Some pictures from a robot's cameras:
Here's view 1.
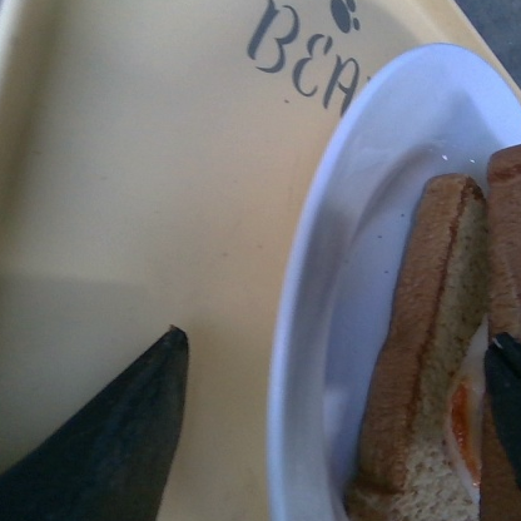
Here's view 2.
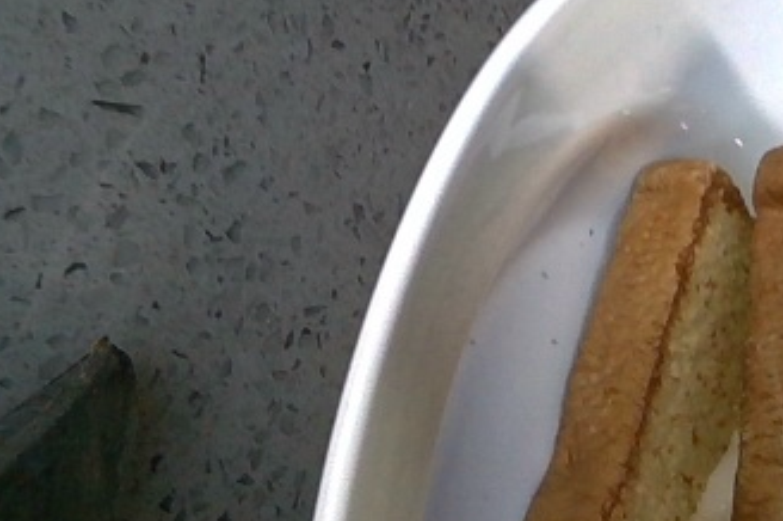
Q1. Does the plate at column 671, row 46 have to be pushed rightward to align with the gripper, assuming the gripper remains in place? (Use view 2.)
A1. no

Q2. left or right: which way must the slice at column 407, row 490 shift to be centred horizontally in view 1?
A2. left

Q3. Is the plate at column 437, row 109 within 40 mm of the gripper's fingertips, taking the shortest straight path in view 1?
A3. no

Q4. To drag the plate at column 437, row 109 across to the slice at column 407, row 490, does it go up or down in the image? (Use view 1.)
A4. down

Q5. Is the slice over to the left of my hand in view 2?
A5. no

